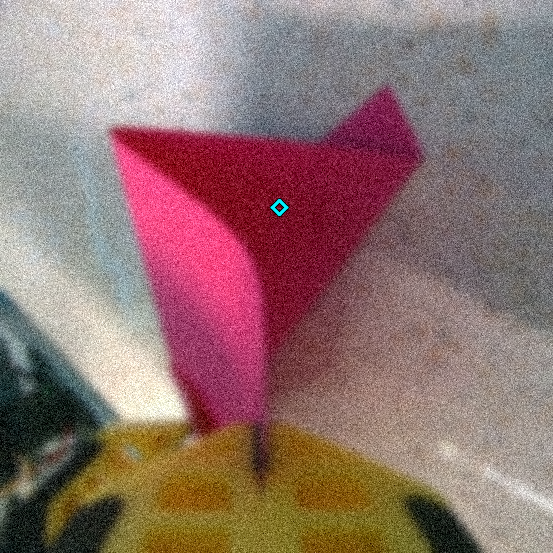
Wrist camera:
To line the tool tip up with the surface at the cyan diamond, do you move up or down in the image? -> up
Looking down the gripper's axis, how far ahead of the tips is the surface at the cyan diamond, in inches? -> 1.2
